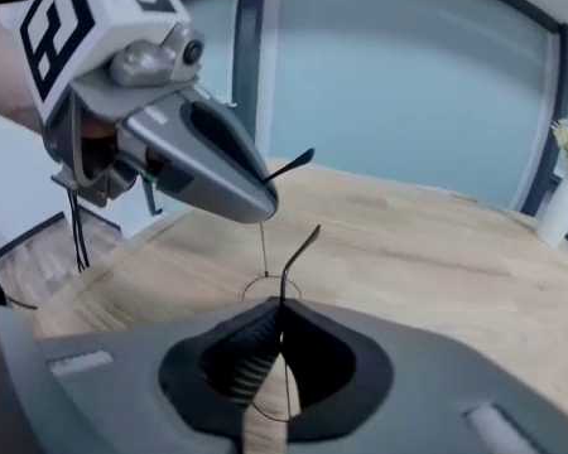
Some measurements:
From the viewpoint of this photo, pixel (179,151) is 8 cm away.
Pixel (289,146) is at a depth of 99 cm.
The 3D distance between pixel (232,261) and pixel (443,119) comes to 107 cm.
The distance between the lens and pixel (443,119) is 67 cm.
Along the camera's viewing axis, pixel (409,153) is 80 cm out.
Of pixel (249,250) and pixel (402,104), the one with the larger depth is pixel (402,104).
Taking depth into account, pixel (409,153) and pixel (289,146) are 62 cm apart.
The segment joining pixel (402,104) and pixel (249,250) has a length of 95 cm.
